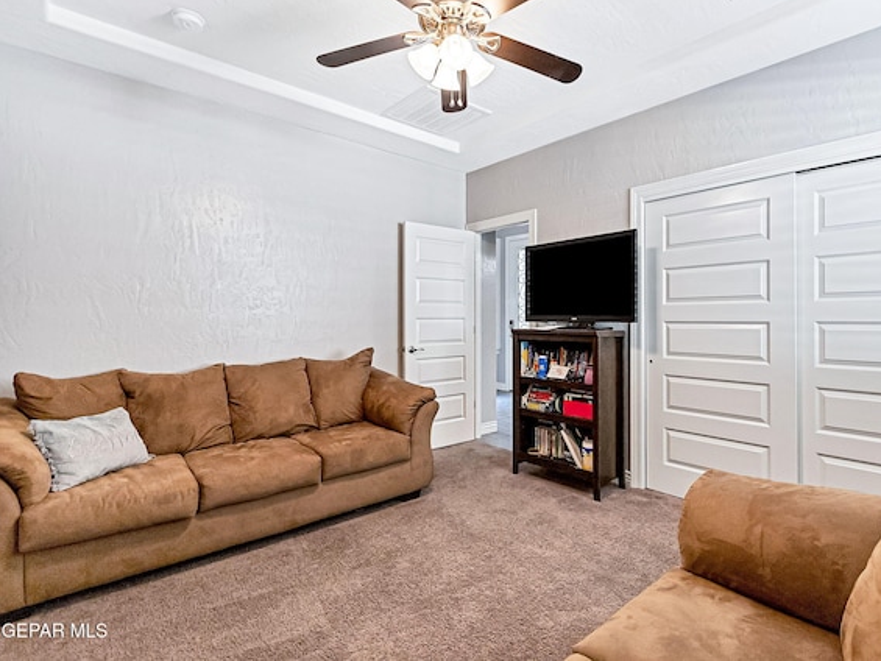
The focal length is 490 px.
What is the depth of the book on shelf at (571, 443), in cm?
352.7
